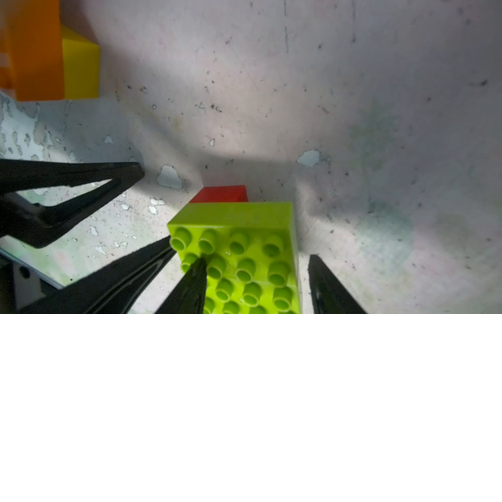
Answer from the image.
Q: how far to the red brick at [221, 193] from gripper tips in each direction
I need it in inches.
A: 0.8 inches left / 0.8 inches up / 1.2 inches forward
